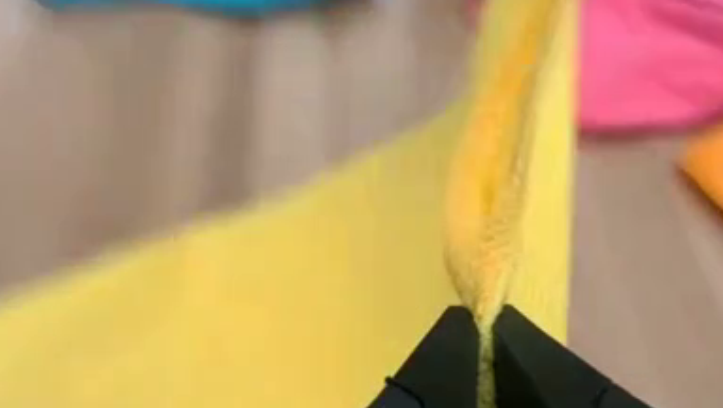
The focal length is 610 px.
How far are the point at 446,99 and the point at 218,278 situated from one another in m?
0.17

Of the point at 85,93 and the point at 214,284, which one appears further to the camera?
the point at 85,93

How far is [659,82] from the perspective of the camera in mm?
381

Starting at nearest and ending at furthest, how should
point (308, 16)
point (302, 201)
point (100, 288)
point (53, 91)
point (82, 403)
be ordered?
point (82, 403), point (100, 288), point (302, 201), point (53, 91), point (308, 16)

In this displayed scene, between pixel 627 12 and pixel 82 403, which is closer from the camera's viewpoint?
pixel 82 403

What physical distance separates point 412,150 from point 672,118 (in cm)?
16.8

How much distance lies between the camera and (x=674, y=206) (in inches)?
12.76

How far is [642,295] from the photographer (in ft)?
0.94

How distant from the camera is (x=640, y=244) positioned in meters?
0.31

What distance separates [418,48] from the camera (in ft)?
1.30

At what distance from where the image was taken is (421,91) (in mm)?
369

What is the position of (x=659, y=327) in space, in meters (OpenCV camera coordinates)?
(0.141, 0.058, 0.276)

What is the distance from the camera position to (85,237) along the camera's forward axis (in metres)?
0.29

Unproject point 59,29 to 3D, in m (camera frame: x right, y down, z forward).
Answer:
(-0.176, -0.102, 0.381)

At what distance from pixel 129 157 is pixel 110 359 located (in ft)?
0.37

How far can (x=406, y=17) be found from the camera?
416mm

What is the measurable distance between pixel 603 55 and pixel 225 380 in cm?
31.0

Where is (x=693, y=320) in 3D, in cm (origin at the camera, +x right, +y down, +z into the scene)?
(16.0, 5.6, 27.9)

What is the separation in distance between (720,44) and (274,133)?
1.030ft

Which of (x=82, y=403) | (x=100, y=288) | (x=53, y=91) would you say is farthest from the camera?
(x=53, y=91)

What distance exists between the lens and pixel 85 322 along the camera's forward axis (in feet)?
0.84

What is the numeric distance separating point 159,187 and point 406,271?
13.0 cm

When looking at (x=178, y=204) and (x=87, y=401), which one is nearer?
(x=87, y=401)
